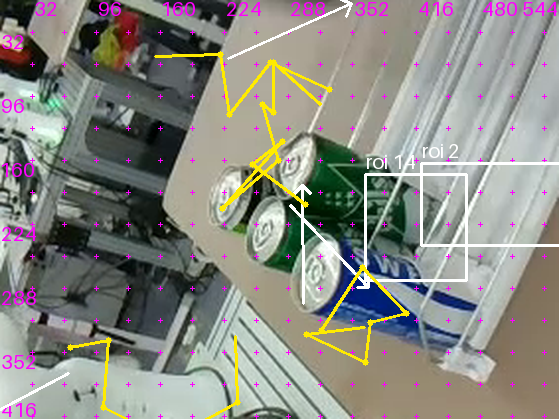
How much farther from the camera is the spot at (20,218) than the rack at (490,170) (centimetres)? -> Just about 222 centimeters.
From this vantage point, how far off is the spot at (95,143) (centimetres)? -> The spot at (95,143) sits about 288 centimeters away.
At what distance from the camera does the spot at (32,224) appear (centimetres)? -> 263 centimeters.
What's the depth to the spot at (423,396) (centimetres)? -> Roughly 54 centimeters.
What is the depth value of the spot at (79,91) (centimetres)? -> About 263 centimeters.
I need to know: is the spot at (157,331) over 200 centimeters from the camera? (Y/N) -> Y
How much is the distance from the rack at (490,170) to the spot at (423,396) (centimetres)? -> Roughly 18 centimeters.
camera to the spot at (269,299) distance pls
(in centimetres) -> Roughly 76 centimeters.
